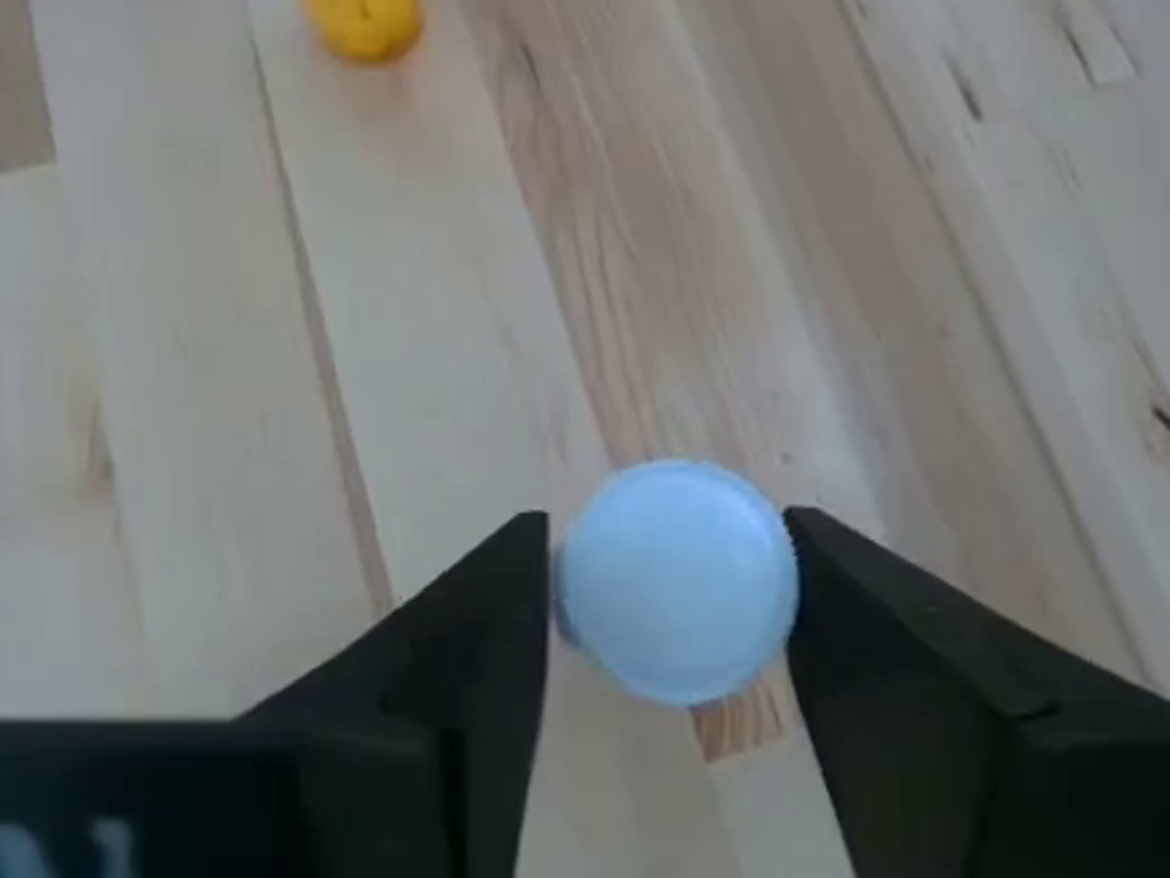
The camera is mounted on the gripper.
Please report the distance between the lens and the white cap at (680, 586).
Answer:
That's 0.093 meters.
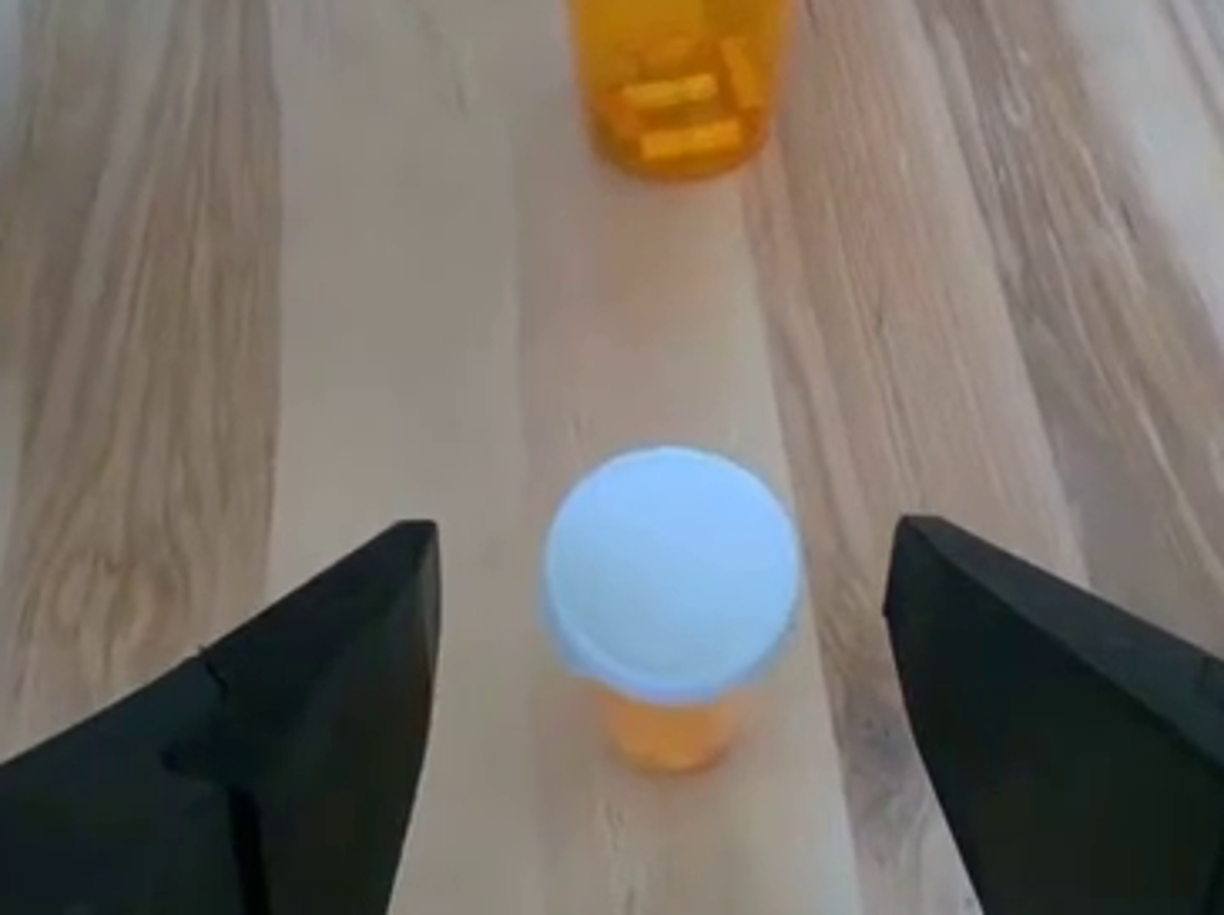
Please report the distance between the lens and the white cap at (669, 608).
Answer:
That's 0.110 meters.
